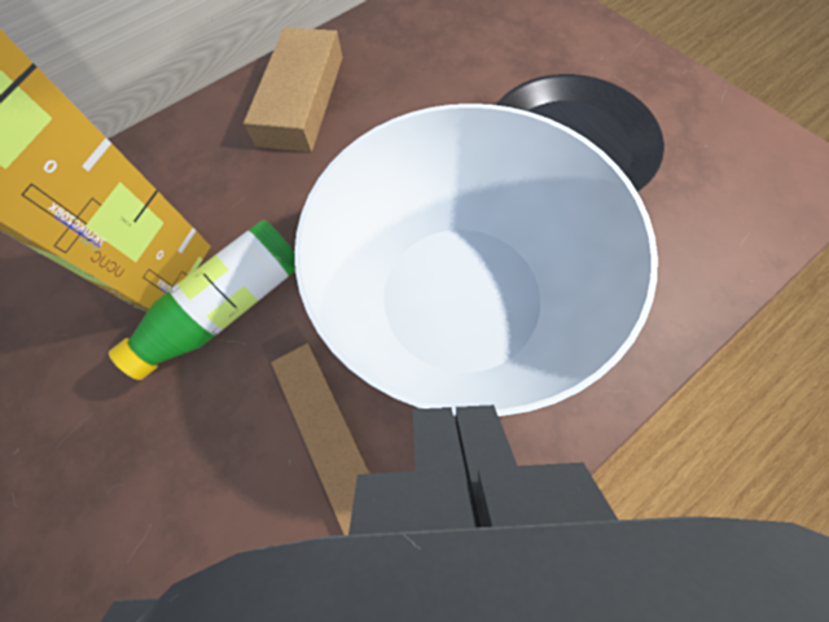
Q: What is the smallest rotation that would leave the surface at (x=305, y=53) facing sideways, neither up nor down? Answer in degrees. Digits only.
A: 90
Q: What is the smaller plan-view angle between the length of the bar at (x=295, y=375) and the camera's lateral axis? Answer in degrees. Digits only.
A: 61
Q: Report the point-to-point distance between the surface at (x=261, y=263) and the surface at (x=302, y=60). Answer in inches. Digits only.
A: 9.4
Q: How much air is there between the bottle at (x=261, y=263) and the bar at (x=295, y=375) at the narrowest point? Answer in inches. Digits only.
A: 1.8
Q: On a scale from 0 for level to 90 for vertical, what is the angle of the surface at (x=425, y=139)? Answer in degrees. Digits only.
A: 76
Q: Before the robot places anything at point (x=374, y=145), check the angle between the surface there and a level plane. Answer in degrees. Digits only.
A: 83
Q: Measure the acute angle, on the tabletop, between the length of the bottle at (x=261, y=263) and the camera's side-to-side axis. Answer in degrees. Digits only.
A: 44
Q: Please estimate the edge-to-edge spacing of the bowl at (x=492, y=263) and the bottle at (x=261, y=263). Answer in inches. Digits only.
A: 1.7
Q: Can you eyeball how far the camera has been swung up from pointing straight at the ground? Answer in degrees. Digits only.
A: 22
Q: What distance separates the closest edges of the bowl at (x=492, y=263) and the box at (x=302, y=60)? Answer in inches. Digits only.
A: 4.7
